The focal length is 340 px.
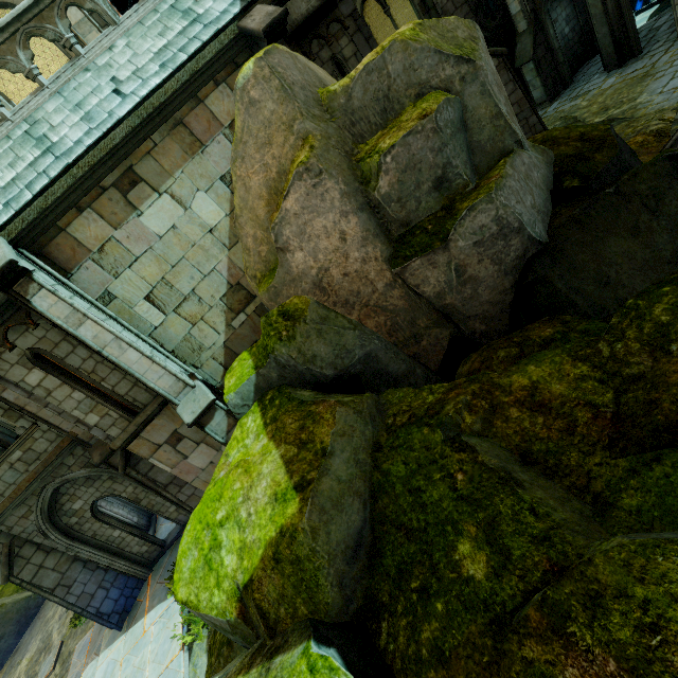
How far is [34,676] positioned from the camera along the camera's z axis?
12781 millimetres

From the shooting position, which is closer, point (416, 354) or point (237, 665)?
point (237, 665)

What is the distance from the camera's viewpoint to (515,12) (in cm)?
1600

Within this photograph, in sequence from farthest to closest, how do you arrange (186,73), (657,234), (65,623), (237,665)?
(65,623) → (186,73) → (657,234) → (237,665)

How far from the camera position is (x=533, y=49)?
16.2 meters

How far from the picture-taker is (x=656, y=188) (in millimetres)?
5594

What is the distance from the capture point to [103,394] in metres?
7.91

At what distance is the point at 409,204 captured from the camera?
18.2 ft

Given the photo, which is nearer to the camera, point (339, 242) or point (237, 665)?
point (237, 665)

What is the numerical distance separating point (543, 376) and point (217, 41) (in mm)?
8636

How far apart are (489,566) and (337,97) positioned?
21.7 feet

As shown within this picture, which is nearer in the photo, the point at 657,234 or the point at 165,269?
the point at 657,234

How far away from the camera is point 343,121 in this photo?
5797 mm

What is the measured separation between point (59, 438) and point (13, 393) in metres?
1.66

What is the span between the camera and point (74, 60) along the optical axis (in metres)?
7.05

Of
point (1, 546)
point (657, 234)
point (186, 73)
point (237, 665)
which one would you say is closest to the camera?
point (237, 665)

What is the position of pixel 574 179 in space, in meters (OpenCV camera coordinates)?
(4.10, -2.77, 5.89)

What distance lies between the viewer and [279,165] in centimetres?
588

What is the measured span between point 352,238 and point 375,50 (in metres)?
3.10

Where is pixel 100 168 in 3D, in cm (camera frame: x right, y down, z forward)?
(-472, -336, 670)

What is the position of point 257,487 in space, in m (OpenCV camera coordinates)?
(-0.83, 1.52, 3.46)

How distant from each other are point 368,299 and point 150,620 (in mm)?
11178

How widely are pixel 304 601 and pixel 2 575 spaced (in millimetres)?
11417
